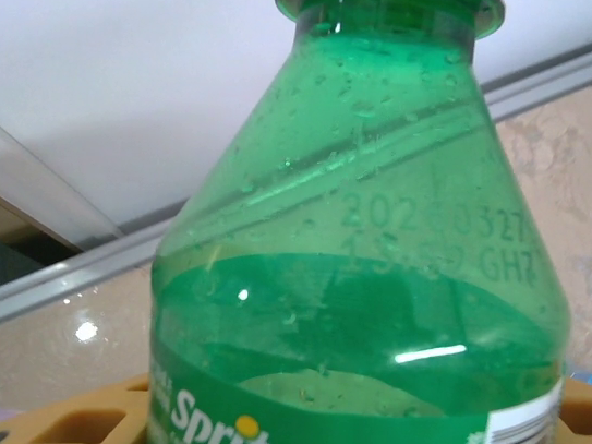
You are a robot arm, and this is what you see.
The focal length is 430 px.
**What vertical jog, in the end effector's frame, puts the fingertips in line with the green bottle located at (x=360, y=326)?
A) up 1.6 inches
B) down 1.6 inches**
A

